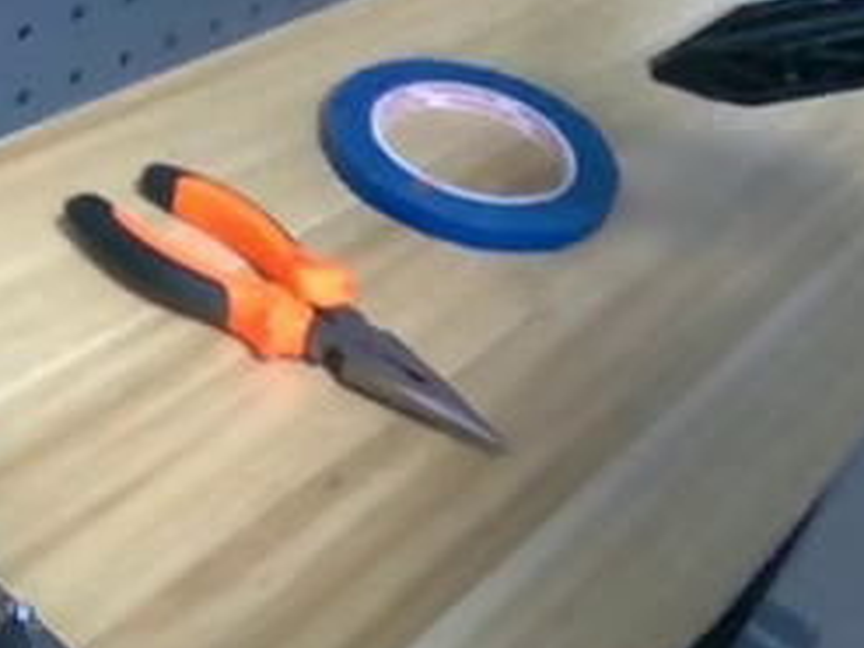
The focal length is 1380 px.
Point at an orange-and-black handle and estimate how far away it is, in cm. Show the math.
Position in the image: (124, 243)
Edge pixels: (68, 219), (309, 340)
Span in the image = √((309 - 68)² + (340 - 219)²) = 270 px
True span ≈ 8.7 cm
Depth = focal length × true span / span in the image = 1380 × 8.7 / 270 = 44.5 cm
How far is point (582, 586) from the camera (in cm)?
38.9
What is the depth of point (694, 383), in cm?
46.1
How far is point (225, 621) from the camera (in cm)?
35.5
